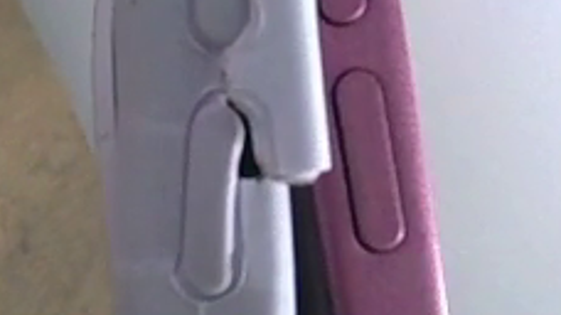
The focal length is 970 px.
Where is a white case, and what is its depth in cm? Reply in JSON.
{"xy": [205, 15], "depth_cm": 5.5}
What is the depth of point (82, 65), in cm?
74.8
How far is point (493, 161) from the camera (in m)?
0.748
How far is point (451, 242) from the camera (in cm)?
77.9
